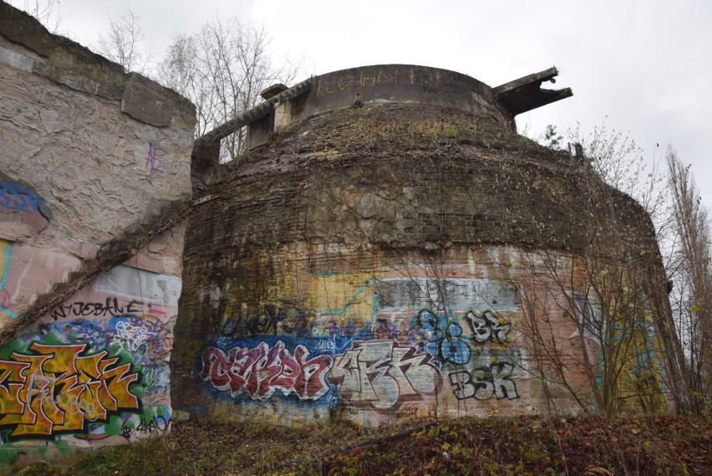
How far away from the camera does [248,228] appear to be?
9.96m

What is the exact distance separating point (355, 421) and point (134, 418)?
3.48m

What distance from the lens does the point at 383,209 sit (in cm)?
934

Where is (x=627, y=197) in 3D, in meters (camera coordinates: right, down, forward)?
(5.20, -0.77, 10.02)

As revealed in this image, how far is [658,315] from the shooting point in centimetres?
867

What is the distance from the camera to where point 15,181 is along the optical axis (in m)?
5.50

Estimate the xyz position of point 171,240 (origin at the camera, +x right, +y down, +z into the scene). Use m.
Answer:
(-2.42, 0.03, 6.86)

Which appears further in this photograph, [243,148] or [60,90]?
[243,148]

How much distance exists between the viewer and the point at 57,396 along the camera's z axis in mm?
5480

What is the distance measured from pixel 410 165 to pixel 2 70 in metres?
6.32

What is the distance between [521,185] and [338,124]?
4439 mm

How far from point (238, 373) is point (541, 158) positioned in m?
7.47

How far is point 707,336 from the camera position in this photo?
25.8ft

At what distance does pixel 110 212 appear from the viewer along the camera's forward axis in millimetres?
6246

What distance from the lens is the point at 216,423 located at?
884 centimetres

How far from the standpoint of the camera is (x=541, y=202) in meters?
9.72

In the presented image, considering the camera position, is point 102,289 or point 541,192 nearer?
point 102,289

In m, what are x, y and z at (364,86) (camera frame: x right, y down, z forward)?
(0.23, -3.97, 13.71)

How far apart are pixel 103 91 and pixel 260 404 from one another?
5354 millimetres

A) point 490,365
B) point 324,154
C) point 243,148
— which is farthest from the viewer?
point 243,148

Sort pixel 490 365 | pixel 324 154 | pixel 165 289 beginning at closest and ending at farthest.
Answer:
pixel 165 289 < pixel 490 365 < pixel 324 154

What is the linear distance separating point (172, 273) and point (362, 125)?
19.9ft
